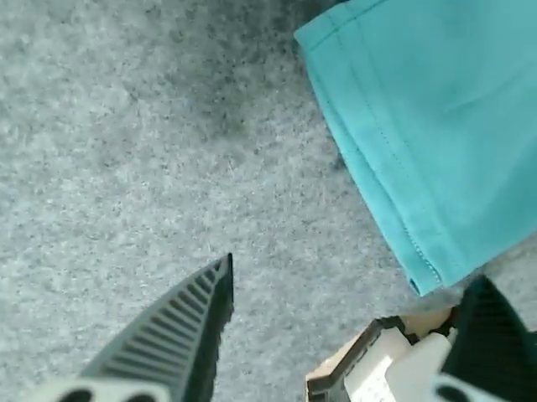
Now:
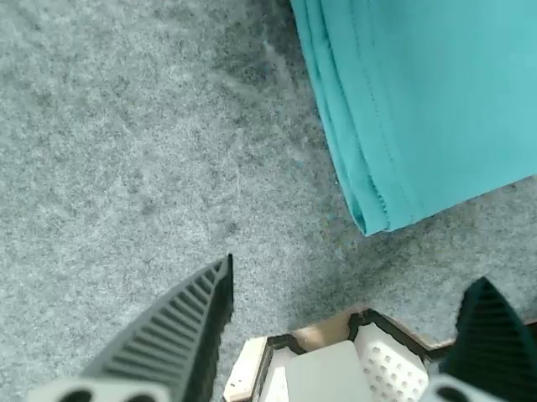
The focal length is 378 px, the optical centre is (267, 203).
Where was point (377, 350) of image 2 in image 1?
hidden
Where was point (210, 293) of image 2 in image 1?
on the gripper
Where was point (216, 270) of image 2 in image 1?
on the gripper
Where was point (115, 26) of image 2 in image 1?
out of view
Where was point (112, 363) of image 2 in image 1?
on the gripper
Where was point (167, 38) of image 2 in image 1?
out of view
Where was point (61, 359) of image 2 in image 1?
hidden
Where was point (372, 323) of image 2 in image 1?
hidden
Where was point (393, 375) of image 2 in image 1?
hidden
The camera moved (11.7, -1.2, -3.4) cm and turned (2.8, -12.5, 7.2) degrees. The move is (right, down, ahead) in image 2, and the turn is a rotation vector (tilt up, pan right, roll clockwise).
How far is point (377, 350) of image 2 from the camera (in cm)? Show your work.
Same point in image 1: hidden, so can't triangulate
Depth by eye: about 22.4 cm
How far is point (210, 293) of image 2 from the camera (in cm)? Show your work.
Same point in image 1: it moves with the camera, so can't triangulate
Depth by eye: about 10.4 cm
